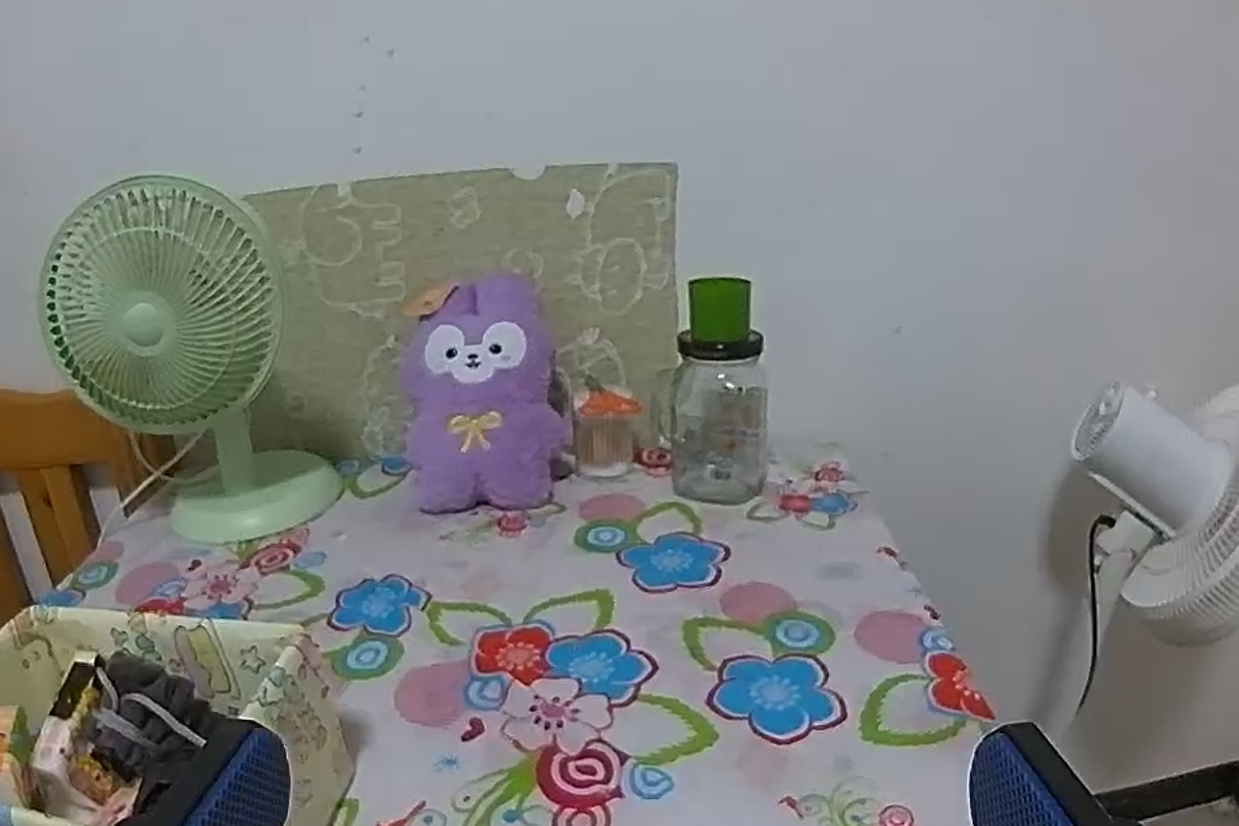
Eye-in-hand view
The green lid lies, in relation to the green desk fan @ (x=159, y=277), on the right side of it in the image.
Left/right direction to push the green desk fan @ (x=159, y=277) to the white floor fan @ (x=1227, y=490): right.
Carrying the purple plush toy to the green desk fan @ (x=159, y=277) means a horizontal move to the left in the frame.
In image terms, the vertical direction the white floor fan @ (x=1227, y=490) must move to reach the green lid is up.
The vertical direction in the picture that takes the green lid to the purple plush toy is down.
